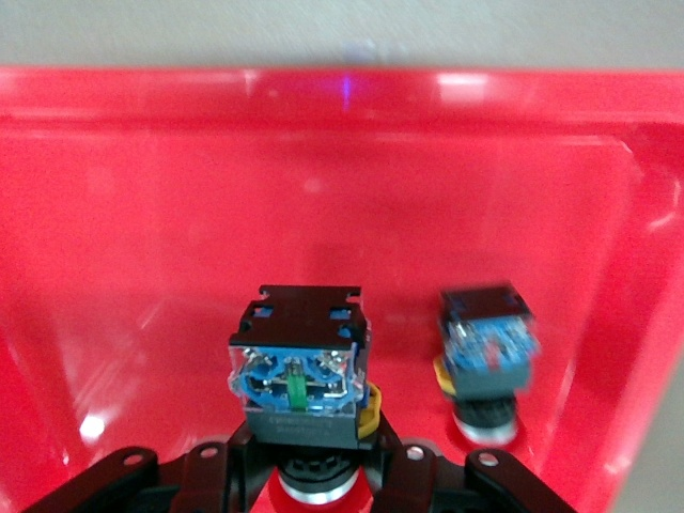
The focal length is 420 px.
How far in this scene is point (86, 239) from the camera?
0.181 m

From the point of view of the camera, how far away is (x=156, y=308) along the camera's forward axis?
0.197 m

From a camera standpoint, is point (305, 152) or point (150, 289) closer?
point (305, 152)

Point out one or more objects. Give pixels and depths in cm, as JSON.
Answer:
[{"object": "red button", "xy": [297, 390], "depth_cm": 11.0}]

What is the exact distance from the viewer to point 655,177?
0.514 ft

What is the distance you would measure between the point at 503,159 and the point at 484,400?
10.3 centimetres

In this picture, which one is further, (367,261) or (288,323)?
(367,261)

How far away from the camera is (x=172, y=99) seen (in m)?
0.131

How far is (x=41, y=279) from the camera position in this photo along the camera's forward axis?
19.1 centimetres

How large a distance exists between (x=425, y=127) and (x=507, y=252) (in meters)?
0.066

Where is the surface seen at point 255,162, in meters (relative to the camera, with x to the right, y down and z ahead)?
(-0.036, -0.039, 0.164)

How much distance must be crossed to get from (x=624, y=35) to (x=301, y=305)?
0.143 m

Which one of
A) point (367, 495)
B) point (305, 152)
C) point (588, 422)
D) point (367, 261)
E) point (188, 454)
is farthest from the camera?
point (588, 422)

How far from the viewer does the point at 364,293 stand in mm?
190

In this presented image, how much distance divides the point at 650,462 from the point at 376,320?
187 millimetres

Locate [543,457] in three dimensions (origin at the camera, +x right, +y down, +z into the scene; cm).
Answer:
(11.3, 11.3, 23.5)

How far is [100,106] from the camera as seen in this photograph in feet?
0.435

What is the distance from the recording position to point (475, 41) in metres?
0.143
